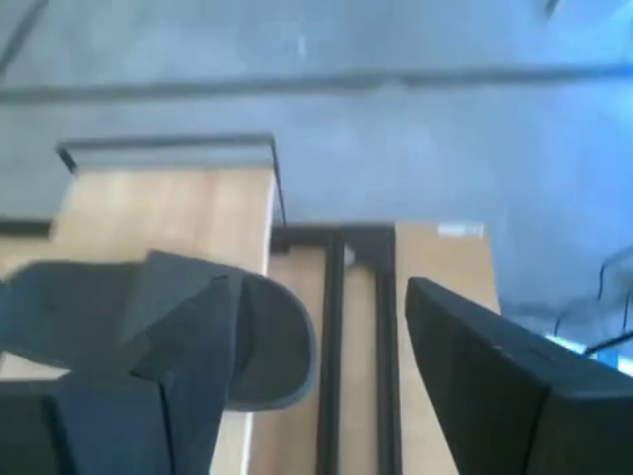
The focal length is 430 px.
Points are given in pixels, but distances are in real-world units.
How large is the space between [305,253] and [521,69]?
5.868 ft

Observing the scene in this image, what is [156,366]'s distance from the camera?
0.062 metres

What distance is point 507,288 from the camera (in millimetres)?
1383

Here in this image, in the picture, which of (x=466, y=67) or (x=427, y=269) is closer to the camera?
(x=427, y=269)

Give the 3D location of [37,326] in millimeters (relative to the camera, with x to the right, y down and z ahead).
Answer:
(-196, 63, 283)

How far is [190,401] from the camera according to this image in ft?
0.238

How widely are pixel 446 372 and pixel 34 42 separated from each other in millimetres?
2895

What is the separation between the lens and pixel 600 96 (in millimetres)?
1779

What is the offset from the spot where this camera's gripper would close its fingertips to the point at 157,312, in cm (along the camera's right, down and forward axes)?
(-10.2, 2.9, 15.6)

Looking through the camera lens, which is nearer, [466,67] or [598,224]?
[598,224]

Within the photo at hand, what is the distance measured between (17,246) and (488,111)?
172.4 cm

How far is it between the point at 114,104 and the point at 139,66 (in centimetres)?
27.4

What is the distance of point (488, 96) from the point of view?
181.5 centimetres

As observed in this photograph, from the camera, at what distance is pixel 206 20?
7.304ft

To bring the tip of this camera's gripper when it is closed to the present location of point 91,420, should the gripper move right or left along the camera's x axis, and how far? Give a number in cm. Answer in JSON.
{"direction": "left", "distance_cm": 2.4}

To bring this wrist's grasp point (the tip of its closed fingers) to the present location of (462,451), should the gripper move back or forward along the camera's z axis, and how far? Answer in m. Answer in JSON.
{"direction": "back", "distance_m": 0.027}

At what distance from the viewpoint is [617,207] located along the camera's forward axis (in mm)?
1519

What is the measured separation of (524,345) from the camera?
0.238ft

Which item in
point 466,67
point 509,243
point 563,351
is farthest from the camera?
point 466,67

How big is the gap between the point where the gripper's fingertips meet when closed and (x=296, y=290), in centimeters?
37.7

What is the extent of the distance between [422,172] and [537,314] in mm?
618

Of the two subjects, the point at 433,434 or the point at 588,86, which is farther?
the point at 588,86

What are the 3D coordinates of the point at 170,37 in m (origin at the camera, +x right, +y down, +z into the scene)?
(-0.767, -1.048, 2.174)

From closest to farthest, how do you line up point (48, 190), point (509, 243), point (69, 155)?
point (69, 155), point (509, 243), point (48, 190)

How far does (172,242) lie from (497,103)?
5.755 feet

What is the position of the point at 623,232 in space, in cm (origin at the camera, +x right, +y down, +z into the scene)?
(98.4, -1.5, 146.8)

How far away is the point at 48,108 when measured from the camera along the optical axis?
1946mm
